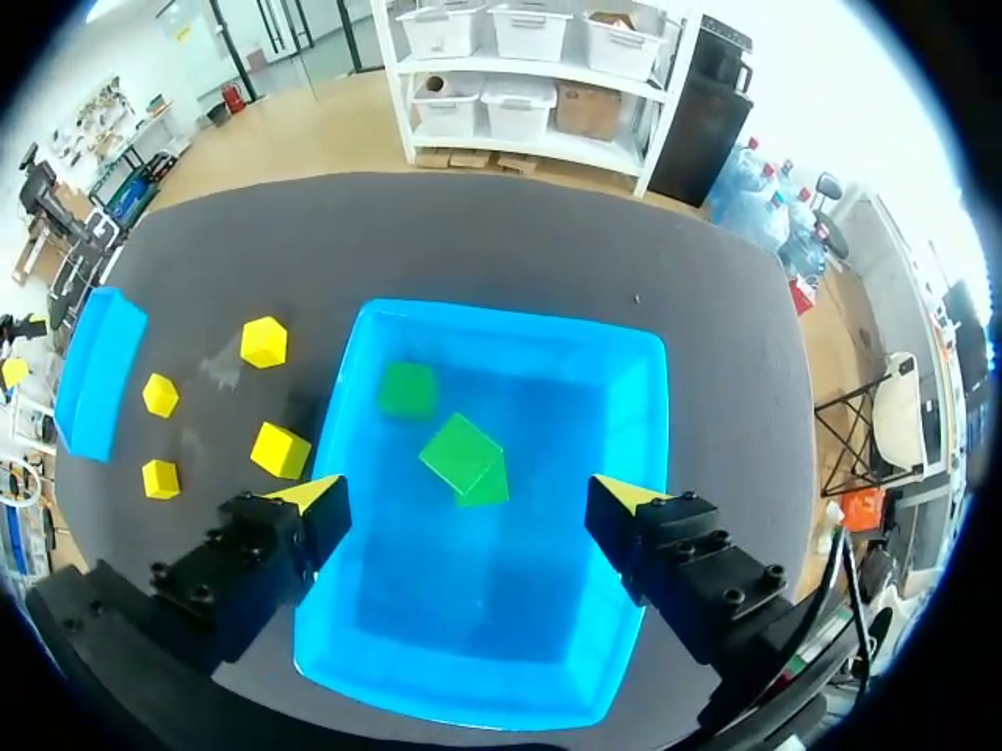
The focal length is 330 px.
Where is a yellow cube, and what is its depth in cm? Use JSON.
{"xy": [279, 452], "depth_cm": 18.8}
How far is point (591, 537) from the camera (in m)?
0.18
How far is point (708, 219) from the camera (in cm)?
117.3
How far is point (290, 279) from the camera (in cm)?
27.7
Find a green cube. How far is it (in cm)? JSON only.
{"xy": [461, 454], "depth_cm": 14.9}
